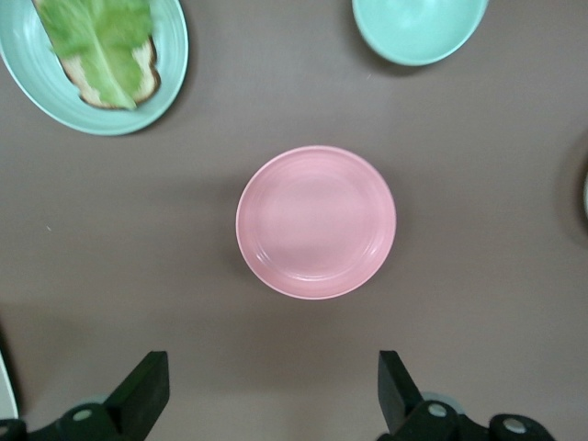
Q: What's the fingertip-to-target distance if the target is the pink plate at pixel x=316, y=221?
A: 0.301 m
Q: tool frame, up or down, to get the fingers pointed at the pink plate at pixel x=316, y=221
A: up
